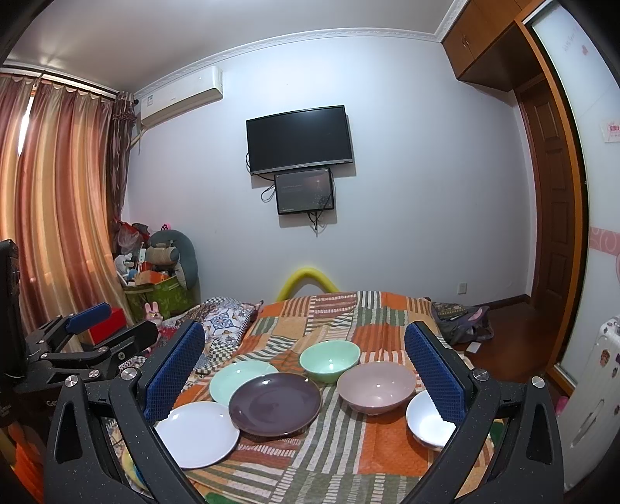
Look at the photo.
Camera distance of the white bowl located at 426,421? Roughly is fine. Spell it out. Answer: Thirty-one centimetres
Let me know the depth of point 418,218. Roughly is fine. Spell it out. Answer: One hundred sixty centimetres
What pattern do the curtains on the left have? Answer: Vertical stripes
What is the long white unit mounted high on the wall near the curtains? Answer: It is a wall-mounted air conditioner.
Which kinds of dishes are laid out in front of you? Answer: Plates and bowls
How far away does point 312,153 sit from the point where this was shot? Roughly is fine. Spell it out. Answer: One hundred fifty-five centimetres
